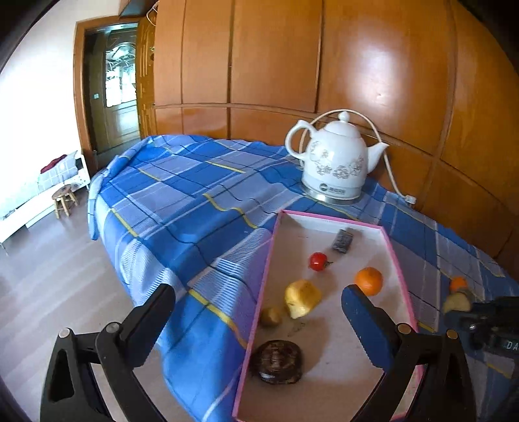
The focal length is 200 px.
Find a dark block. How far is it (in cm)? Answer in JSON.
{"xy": [342, 240], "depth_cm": 28.0}
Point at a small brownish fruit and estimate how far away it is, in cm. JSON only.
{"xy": [271, 316], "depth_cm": 18.9}
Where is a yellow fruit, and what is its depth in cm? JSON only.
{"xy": [302, 299], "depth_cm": 19.9}
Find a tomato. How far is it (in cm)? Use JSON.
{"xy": [318, 261], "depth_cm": 25.3}
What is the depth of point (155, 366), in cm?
56.5
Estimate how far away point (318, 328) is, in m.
0.197
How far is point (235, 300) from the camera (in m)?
0.209
